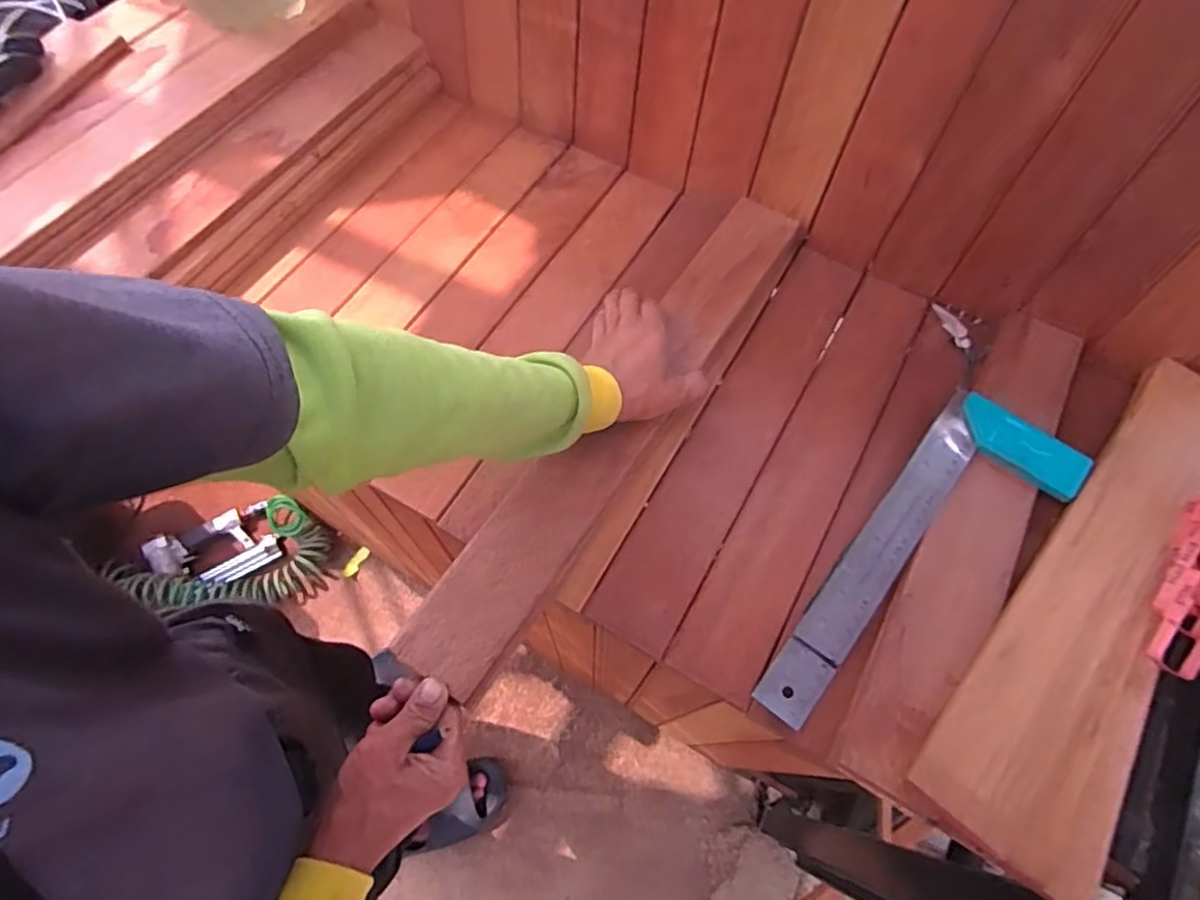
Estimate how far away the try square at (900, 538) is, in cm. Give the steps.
Edge pixels: (1012, 413), (794, 730)
Physical span: about 28.1 cm
Span in pixels = sqrt((1012 - 794)^2 + (730 - 413)^2) = 385 px
Focal length: about 640 px
Depth = focal length * physical span / span in pixels = 640 * 28.1 / 385 = 46.7 cm
